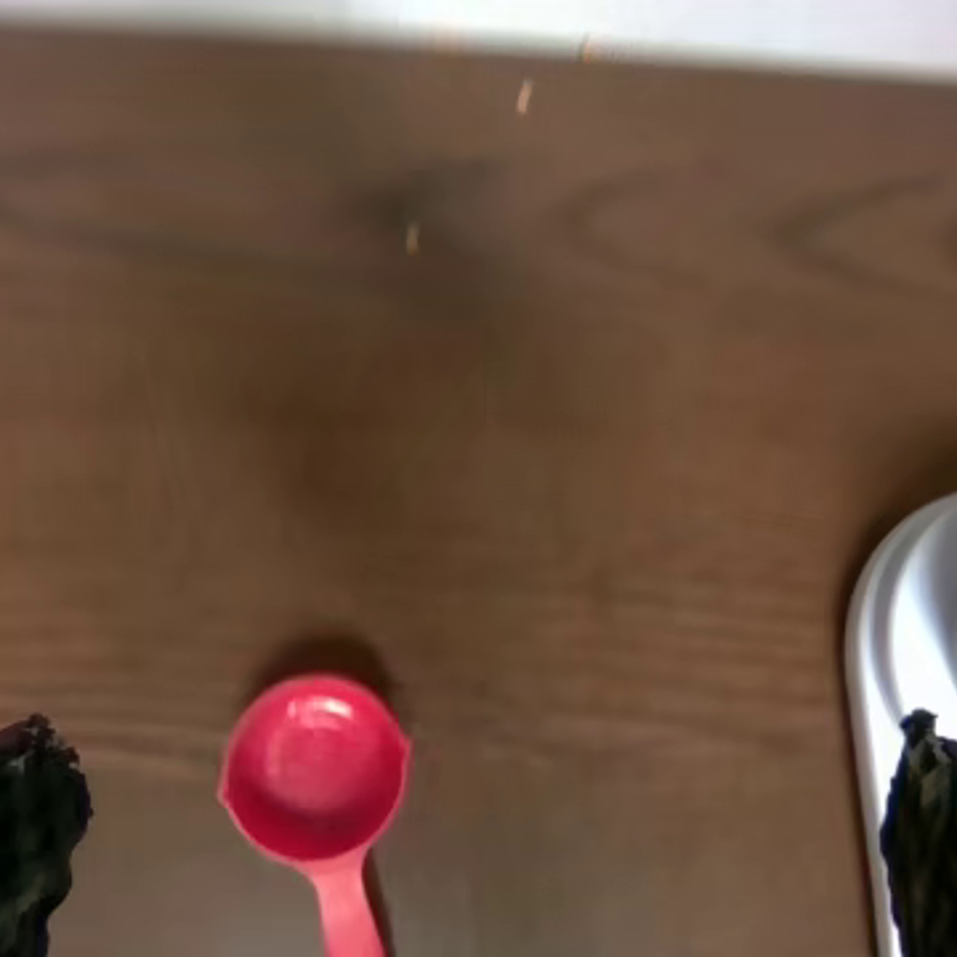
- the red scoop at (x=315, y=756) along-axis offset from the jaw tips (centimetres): 17.0
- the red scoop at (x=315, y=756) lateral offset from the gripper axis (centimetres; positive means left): +6.4
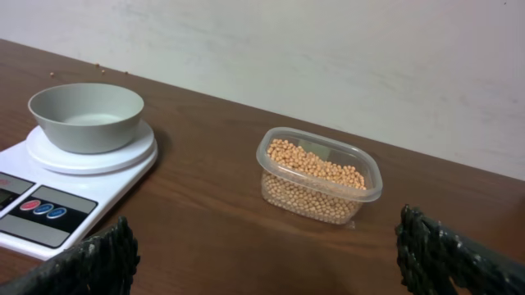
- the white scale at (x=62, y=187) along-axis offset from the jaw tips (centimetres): 16.3
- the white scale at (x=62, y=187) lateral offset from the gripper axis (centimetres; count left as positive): +21.0
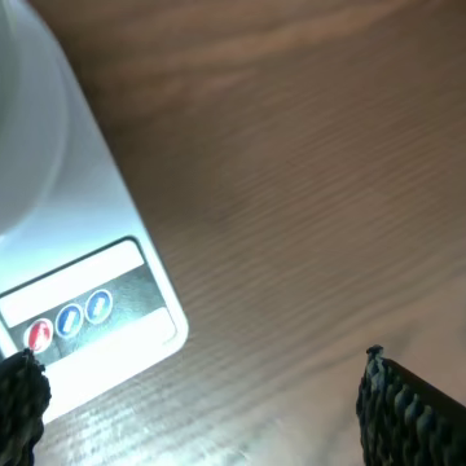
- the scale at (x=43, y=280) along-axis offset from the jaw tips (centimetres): 8.5
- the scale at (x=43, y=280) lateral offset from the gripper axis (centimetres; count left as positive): +7.0
